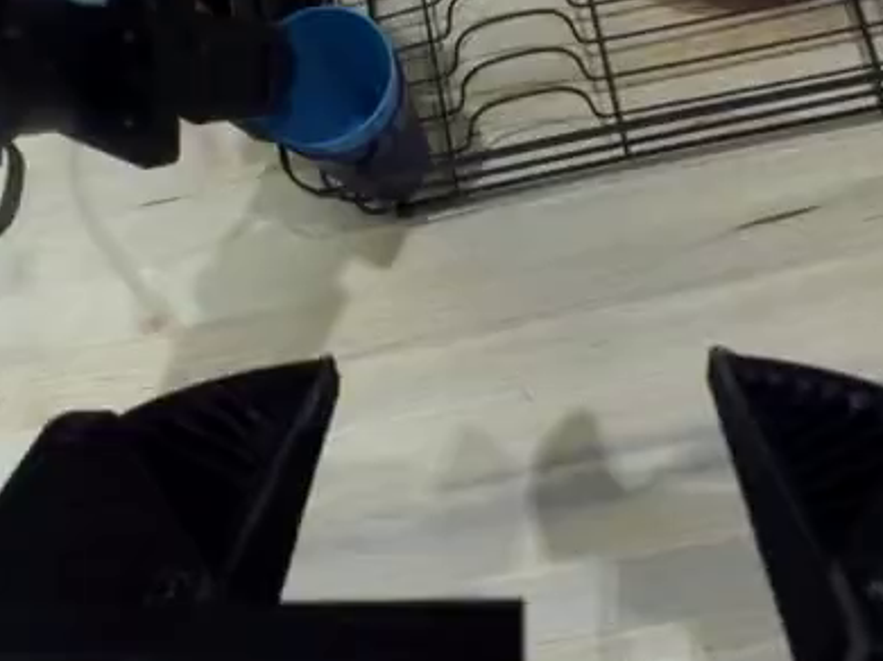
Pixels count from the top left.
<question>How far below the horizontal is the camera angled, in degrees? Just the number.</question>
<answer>74</answer>
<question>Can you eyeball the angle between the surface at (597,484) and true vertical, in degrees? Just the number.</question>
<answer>90</answer>
